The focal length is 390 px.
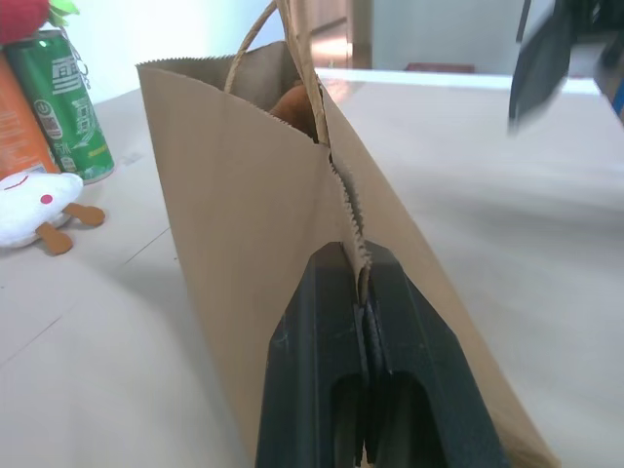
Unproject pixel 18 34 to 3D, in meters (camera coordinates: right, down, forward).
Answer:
(-0.247, -0.169, 0.321)

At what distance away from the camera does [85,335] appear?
232 mm

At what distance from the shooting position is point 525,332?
0.210 metres

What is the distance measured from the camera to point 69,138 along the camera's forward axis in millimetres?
381

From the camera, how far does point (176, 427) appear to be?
0.590ft

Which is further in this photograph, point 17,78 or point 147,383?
point 17,78

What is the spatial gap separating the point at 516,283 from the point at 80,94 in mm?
423

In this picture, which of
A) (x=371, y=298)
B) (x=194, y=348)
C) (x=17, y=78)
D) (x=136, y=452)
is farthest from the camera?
(x=17, y=78)

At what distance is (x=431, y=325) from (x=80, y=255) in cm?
31.3

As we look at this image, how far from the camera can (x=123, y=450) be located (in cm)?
17.1

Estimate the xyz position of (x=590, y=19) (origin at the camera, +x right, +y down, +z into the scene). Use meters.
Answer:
(0.131, -0.101, 0.179)

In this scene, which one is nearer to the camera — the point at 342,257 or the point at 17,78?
the point at 342,257

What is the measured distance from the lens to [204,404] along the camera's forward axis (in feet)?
0.620

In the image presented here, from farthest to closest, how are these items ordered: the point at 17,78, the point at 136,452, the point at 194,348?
the point at 17,78 > the point at 194,348 > the point at 136,452

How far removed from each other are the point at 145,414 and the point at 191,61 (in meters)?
0.177

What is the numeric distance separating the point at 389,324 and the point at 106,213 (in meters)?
0.355

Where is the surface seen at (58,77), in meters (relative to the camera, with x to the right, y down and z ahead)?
(-0.239, -0.150, 0.360)

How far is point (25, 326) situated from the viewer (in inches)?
9.55

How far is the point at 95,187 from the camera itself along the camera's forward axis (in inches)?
15.71

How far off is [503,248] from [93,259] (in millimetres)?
307

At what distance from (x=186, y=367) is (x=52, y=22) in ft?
1.117

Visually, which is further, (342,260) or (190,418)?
(190,418)

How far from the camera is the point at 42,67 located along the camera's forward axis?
1.152 feet
